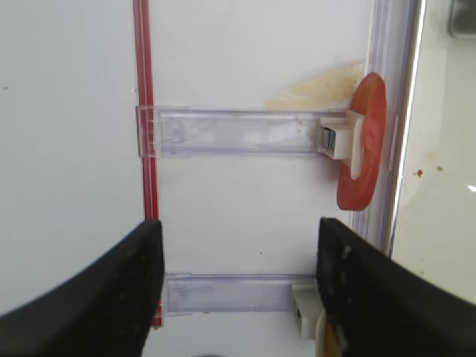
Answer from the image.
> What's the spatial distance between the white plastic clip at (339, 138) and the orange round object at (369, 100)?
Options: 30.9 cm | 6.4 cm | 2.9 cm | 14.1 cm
2.9 cm
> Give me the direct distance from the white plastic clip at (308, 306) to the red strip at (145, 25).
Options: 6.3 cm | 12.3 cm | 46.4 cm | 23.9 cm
23.9 cm
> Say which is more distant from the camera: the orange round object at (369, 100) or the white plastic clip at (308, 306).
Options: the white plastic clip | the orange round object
the white plastic clip
